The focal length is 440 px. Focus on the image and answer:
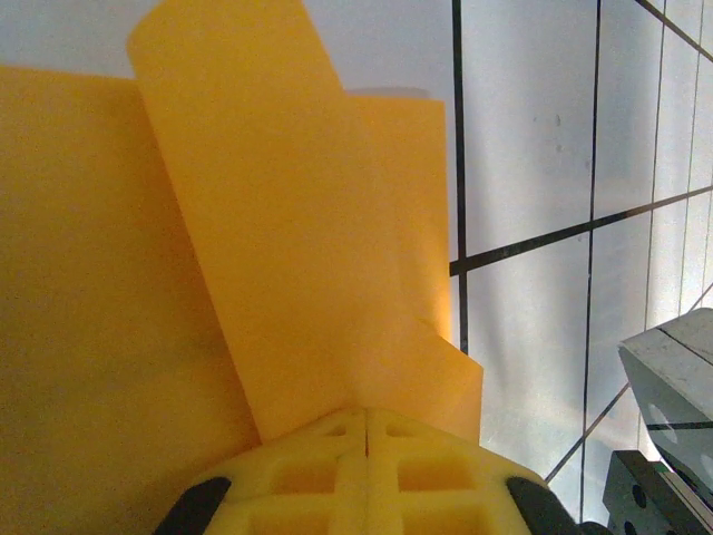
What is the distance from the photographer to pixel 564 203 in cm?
16.6

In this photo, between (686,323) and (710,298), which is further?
(710,298)

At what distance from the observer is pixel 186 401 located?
2.75 inches

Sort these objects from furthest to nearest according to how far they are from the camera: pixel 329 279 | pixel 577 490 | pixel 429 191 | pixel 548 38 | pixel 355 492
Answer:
pixel 577 490
pixel 548 38
pixel 429 191
pixel 329 279
pixel 355 492

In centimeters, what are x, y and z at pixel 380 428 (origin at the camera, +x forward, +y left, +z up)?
(8.0, -0.5, -2.9)

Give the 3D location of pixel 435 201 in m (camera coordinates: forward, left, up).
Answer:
(0.108, -0.020, 0.017)

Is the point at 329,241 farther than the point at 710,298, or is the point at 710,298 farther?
the point at 710,298

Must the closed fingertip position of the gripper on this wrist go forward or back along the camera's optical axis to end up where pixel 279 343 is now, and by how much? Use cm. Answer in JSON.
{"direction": "back", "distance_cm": 1.8}

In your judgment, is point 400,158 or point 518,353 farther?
point 518,353

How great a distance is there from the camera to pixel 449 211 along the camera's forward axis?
115mm

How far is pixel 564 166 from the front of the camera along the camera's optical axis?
6.41 inches

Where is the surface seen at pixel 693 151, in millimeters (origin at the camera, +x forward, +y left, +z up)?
(323, -251, 88)

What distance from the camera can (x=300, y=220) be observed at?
7.6 centimetres

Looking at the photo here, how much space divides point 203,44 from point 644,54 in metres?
0.240

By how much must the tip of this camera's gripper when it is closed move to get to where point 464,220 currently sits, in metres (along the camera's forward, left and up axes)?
(0.026, -0.028, 0.048)

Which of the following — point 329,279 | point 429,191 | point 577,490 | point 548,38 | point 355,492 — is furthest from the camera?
point 577,490

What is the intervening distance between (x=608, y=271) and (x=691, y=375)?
128 millimetres

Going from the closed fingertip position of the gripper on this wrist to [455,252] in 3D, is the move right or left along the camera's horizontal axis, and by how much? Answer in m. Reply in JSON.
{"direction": "right", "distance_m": 0.026}

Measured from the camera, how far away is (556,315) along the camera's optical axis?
6.73 inches

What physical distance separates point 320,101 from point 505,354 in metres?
0.104

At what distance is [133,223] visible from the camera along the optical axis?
0.062m

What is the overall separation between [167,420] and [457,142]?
9.2 centimetres

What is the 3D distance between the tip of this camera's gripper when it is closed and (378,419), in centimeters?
1.2

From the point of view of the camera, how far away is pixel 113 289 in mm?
61

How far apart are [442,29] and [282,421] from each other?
9.6 cm

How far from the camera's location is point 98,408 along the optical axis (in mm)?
61

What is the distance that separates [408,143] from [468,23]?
4.1cm
